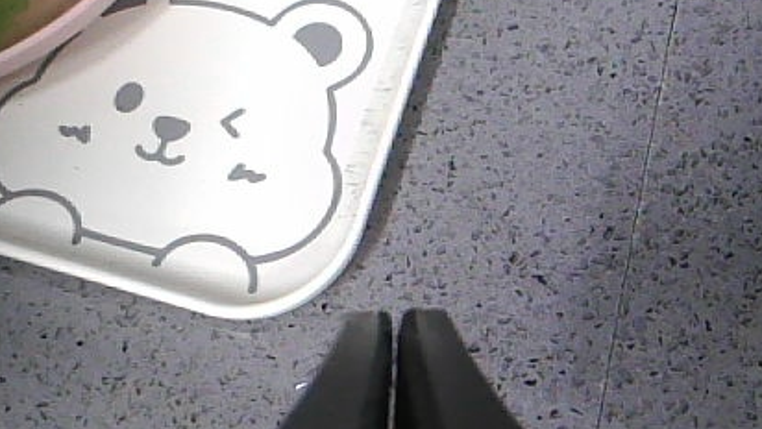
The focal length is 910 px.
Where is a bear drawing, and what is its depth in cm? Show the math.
Position in the image: (178, 128)
Opposite edges: (32, 73), (335, 159)
Size in pixels = √((335 - 32)² + (159 - 73)²) = 315 px
True size ≈ 10.1 cm
Distance from the camera = focal length × true size / size in pixels = 910 × 10.1 / 315 = 29.2 cm
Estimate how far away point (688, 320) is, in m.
0.25
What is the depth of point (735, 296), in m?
0.25
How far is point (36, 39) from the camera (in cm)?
26.9
